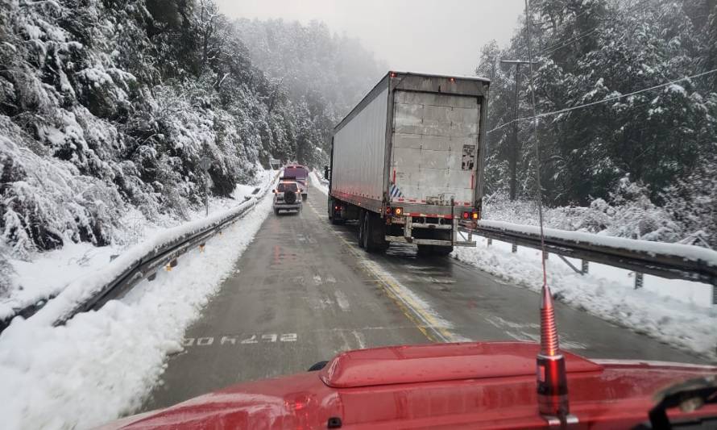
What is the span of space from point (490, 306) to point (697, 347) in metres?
2.70

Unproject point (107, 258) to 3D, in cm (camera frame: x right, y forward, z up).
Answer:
(-534, 980, -92)

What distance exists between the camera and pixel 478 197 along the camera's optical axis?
11.6 m

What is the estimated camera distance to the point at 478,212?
11.5m

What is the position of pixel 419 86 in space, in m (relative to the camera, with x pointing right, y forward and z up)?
(1.48, 11.22, 3.12)

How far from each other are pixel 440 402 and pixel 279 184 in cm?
2734

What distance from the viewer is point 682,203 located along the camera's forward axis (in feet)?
41.8

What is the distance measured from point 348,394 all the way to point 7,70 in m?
9.40

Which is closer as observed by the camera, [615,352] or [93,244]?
[615,352]

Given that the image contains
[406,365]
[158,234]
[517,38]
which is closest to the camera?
[406,365]

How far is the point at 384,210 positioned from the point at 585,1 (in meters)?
24.1

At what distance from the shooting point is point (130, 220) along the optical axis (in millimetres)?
13656

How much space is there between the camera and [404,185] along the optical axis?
1148 centimetres

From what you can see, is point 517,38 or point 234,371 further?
point 517,38

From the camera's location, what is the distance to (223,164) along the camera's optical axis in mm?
26328

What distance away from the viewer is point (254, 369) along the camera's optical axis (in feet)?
14.7

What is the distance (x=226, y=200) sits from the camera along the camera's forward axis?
32312 mm

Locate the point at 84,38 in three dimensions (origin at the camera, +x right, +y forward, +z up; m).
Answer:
(-6.87, 11.58, 4.43)

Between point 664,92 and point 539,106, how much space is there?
32.1 ft

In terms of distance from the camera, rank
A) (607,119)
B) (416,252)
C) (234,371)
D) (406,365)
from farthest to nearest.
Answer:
(607,119)
(416,252)
(234,371)
(406,365)

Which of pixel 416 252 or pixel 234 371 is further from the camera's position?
pixel 416 252

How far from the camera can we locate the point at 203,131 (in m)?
21.4

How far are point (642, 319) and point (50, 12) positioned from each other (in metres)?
13.6
